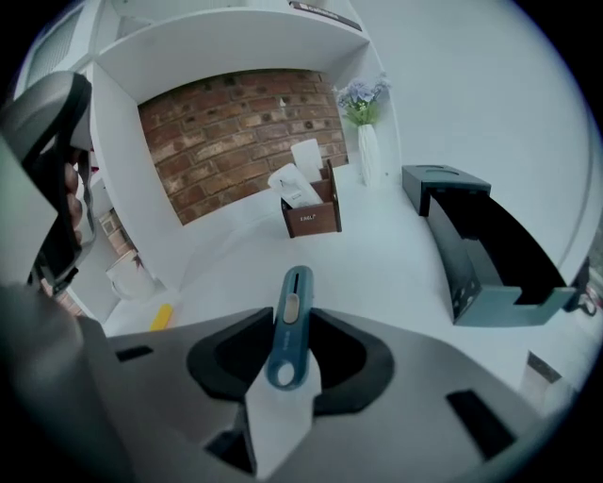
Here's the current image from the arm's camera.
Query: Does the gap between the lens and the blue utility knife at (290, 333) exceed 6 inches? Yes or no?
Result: No
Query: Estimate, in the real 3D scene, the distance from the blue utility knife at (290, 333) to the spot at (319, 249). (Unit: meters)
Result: 0.155 meters
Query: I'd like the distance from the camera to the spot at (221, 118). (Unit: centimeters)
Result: 36.9 centimeters
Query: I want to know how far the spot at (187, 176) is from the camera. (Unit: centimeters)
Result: 39.3 centimeters
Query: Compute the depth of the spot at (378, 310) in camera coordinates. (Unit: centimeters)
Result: 12.0 centimeters
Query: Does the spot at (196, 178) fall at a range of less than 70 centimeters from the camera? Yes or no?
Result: Yes
